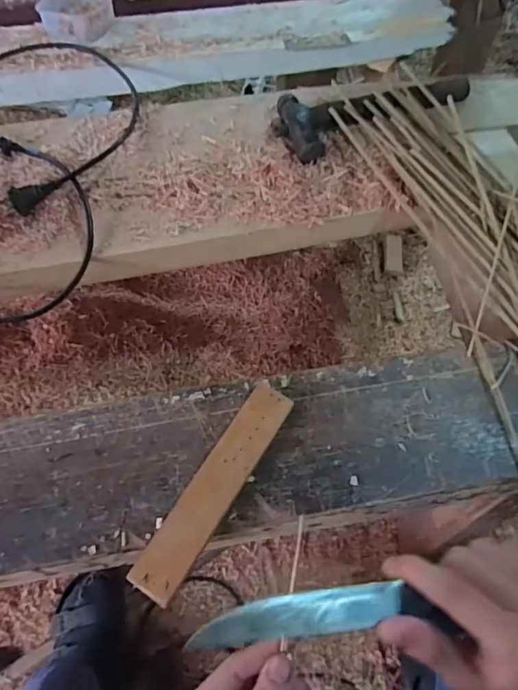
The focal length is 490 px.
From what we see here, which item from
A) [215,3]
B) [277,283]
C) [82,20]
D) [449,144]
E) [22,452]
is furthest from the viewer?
[277,283]

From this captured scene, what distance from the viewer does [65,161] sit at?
1.941ft

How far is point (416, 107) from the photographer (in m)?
0.610

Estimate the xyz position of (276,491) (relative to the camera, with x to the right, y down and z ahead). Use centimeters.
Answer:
(1.4, 11.6, 38.8)

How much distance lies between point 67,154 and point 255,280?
0.503 metres

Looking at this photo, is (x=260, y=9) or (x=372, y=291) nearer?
(x=260, y=9)

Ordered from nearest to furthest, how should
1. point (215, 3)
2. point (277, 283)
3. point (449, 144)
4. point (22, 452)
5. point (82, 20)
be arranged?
point (22, 452) < point (449, 144) < point (82, 20) < point (215, 3) < point (277, 283)

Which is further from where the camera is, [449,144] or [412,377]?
[449,144]

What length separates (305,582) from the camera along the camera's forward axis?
82.1 cm

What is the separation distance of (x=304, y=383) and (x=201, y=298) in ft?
2.031

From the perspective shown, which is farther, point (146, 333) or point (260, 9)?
point (146, 333)

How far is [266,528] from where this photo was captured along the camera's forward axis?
381 mm

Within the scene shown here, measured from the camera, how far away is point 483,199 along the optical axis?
509 millimetres

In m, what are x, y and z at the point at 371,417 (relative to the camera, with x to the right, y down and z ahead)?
(0.097, 0.063, 0.422)

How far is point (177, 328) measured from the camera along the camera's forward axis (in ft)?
3.171

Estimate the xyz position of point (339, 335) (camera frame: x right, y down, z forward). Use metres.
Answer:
(0.165, -0.020, 1.000)

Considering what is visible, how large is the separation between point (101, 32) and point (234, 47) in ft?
0.654

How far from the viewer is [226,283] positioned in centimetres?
103.3

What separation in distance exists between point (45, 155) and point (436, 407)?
21.02 inches

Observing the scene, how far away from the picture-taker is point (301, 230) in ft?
1.869

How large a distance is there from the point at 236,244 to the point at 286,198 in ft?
0.267

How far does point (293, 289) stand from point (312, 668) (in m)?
0.681

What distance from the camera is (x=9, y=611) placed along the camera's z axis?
791 millimetres
